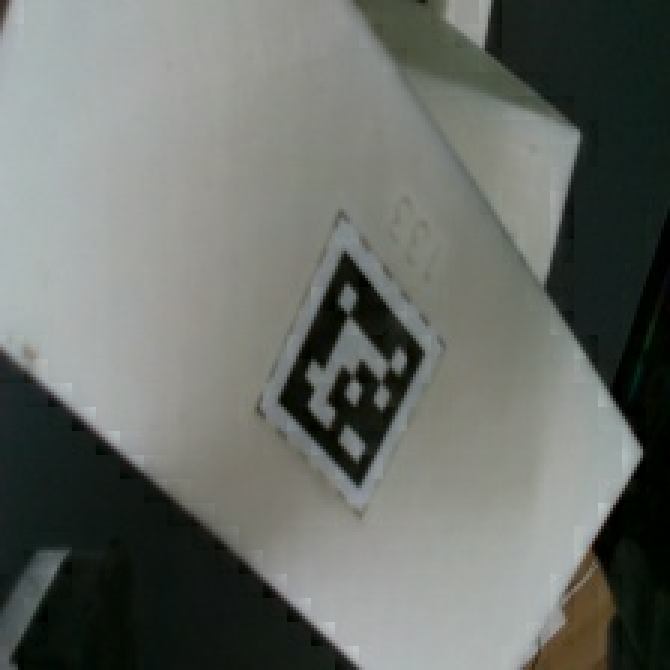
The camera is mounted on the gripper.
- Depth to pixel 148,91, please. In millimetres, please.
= 73
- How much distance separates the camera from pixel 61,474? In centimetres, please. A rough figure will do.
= 28
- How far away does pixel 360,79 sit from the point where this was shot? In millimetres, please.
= 76
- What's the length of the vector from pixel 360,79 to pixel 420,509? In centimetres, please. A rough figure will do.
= 5
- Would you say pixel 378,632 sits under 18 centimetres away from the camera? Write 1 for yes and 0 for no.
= 1
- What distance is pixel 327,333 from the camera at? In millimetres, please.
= 84
